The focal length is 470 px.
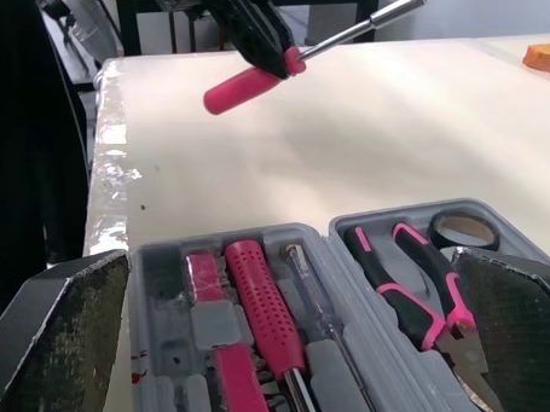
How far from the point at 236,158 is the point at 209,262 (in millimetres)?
159

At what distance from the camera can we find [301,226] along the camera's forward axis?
0.303 meters

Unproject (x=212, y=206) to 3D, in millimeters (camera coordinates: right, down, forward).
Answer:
(-48, 0, 362)

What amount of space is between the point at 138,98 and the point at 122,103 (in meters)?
0.020

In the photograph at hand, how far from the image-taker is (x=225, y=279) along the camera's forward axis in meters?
0.273

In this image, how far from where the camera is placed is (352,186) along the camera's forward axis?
381 millimetres

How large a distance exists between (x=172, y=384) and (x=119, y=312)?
0.136 meters

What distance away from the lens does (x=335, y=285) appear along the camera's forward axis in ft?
0.863

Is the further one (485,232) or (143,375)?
(485,232)

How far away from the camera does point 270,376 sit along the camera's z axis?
217 millimetres

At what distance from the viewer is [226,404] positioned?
20.2cm

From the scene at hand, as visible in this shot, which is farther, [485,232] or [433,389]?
[485,232]

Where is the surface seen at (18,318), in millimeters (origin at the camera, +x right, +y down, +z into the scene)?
(-35, 15, 63)

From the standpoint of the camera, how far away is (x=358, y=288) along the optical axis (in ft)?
0.863

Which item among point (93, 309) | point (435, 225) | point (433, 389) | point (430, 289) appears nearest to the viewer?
point (93, 309)

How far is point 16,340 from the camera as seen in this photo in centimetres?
5.9

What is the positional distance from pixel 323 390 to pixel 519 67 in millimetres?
606

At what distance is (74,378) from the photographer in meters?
0.067

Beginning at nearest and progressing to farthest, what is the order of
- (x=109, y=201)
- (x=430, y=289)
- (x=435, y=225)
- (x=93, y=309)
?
(x=93, y=309) < (x=430, y=289) < (x=435, y=225) < (x=109, y=201)

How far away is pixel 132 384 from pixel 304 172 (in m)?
0.239

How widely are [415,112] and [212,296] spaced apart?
1.137ft

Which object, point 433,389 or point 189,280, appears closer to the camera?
point 433,389

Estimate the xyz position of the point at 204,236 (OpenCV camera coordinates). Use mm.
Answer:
(-44, 19, 297)
